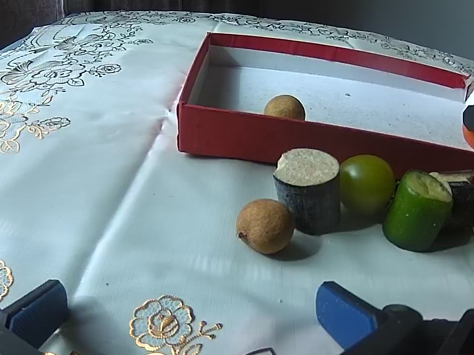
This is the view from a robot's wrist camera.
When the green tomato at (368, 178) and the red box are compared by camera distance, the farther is the red box.
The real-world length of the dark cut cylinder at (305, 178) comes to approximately 4.5cm.
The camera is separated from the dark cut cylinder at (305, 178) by 17.6cm.
